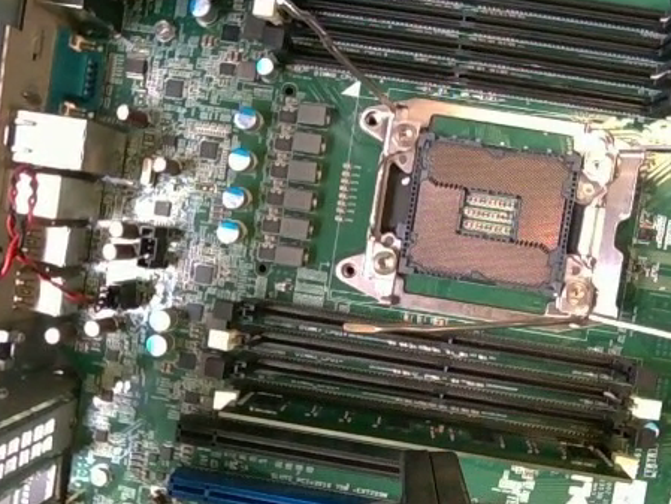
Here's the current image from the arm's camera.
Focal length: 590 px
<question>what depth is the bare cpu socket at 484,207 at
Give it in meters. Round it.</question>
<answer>0.21 m, roughly.</answer>
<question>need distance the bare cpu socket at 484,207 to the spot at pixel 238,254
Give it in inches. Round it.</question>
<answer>I'd say 4 in.</answer>
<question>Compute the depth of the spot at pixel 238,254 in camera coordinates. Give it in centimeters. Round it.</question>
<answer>About 22 cm from the camera.</answer>
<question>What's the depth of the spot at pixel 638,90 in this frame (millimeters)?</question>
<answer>201 mm.</answer>
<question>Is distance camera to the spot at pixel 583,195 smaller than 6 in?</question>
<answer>Nope</answer>
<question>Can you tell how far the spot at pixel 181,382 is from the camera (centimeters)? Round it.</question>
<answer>Estimated at 23 cm.</answer>
